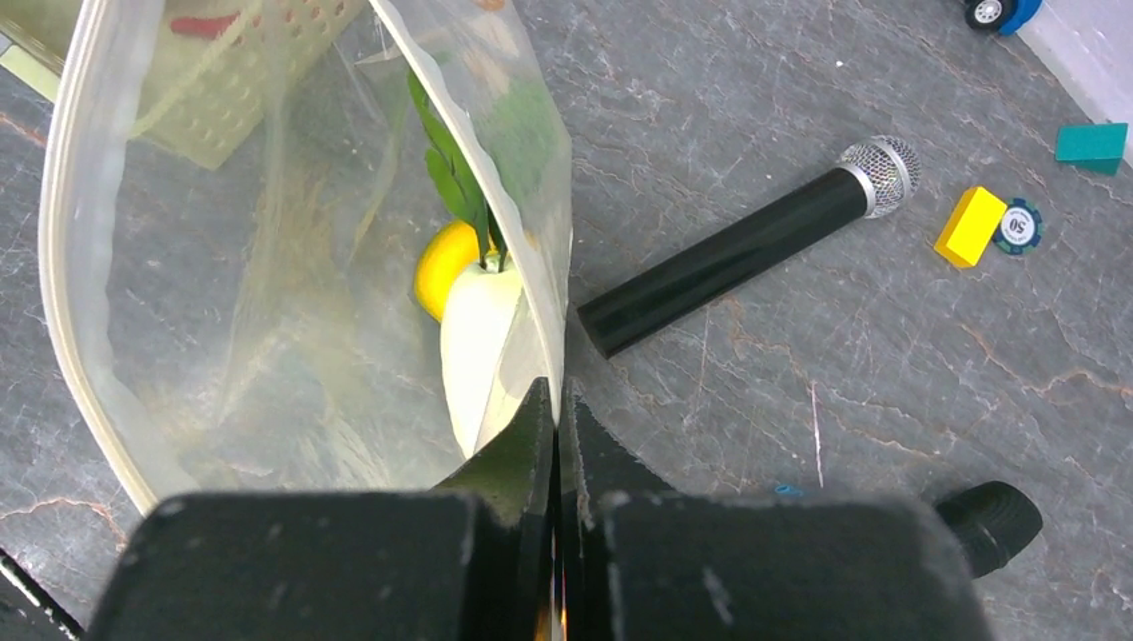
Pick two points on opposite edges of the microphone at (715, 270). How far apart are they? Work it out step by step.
Physical size ≈ 22.0 cm
Endpoints: (594, 342), (914, 153)
Size in pixels = √((914 - 594)² + (342 - 153)²) = 372 px
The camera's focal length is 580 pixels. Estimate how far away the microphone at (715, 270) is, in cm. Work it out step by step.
Depth = focal length × physical size / size in pixels = 580 × 22.0 / 372 = 34.3 cm
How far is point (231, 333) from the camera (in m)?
0.334
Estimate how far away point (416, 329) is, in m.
0.348
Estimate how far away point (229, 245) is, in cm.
33.7
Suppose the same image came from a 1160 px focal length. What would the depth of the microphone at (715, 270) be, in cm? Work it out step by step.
Depth = focal length × physical size / size in pixels = 1160 × 22.0 / 372 = 68.6 cm
